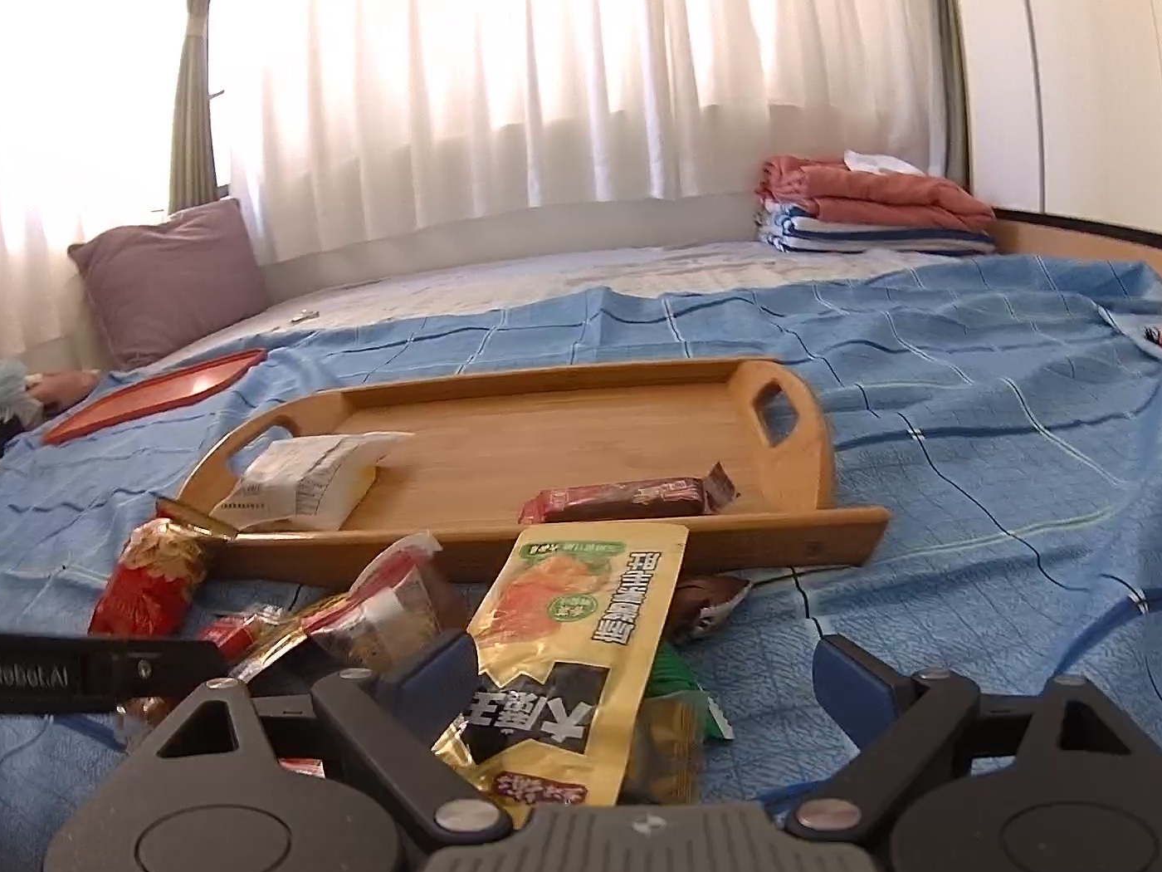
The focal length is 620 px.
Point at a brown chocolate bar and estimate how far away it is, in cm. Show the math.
Location: (674, 497)
Opposite edges: (519, 517), (732, 485)
Size in the image = sqrt((732 - 519)^2 + (517 - 485)^2) = 215 px
True size: about 9.3 cm
Distance from the camera = focal length * true size / size in the image = 620 * 9.3 / 215 = 26.8 cm
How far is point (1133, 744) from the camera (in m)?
0.06
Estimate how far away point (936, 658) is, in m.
0.18
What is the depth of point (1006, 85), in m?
1.10
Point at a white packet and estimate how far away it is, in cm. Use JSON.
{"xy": [305, 482], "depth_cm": 28.1}
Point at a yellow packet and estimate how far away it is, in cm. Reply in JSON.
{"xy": [568, 624], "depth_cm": 17.6}
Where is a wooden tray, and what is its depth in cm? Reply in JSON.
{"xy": [499, 437], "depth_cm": 38.2}
